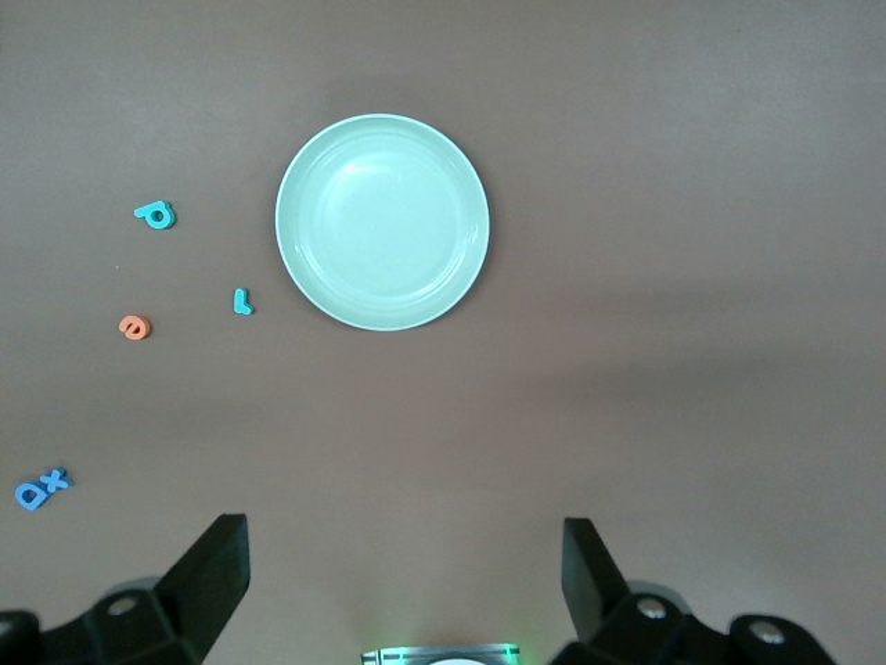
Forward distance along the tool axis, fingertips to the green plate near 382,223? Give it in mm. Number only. 373
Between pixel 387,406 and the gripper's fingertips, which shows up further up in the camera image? pixel 387,406
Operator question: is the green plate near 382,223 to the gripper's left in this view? yes
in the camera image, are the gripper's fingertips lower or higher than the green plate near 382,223 lower
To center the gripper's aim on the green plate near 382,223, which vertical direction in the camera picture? up
